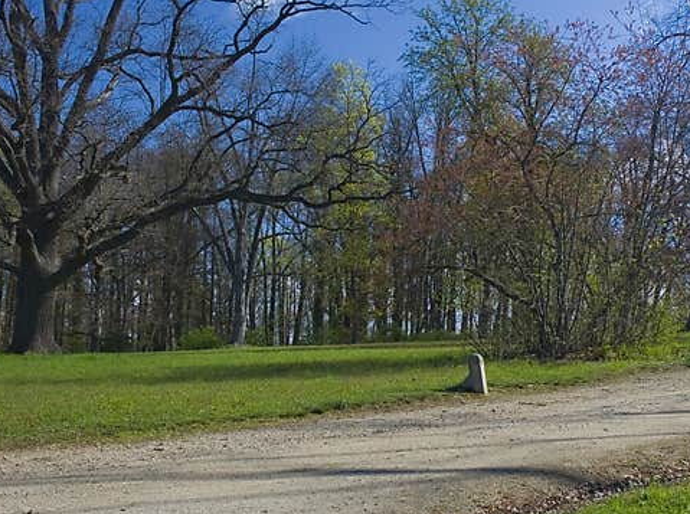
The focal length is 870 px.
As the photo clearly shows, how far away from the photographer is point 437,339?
3861 cm

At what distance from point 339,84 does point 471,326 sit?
87.1 ft

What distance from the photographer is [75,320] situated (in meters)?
57.8

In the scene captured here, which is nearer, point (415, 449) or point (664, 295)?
point (415, 449)

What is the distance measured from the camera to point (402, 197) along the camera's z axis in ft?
92.9

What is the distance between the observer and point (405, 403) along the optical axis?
14605 millimetres

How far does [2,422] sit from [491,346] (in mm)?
12583

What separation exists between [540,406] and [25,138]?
22738 mm

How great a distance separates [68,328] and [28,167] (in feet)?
92.3

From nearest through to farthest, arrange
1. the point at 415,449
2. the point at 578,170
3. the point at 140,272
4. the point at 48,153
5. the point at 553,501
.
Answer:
the point at 553,501 → the point at 415,449 → the point at 578,170 → the point at 48,153 → the point at 140,272

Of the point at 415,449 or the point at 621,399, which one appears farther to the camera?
the point at 621,399

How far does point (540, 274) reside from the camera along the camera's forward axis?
70.2ft

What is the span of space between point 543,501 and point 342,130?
120 feet

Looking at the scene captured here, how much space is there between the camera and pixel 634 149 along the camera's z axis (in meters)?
20.7

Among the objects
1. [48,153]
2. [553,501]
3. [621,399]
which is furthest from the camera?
[48,153]

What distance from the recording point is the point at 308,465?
9.32 metres

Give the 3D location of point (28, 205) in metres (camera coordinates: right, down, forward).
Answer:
(-10.58, -1.69, 31.22)

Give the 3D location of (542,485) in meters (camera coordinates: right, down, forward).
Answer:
(1.89, 2.21, 8.15)

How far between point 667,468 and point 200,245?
51.2 meters

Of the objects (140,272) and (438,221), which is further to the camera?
(140,272)

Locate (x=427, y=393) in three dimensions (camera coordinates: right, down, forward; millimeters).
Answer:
(1459, 2430, 15342)

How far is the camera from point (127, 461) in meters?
10.3

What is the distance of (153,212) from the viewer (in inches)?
1215
